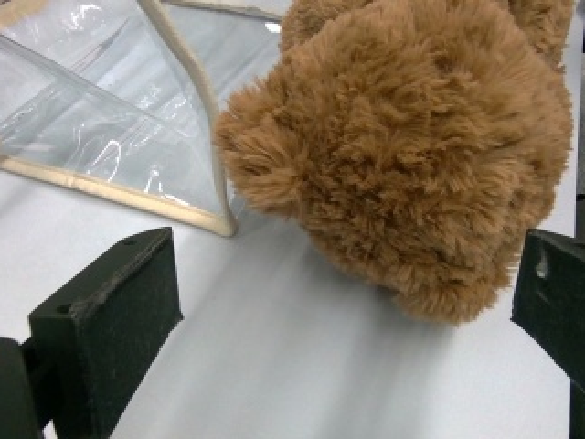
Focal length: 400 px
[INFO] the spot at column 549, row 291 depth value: 3.3in
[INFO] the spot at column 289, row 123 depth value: 5.8in
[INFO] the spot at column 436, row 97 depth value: 5.0in
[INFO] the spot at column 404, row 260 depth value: 5.9in
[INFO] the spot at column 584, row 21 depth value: 14.8in
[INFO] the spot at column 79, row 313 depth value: 2.5in
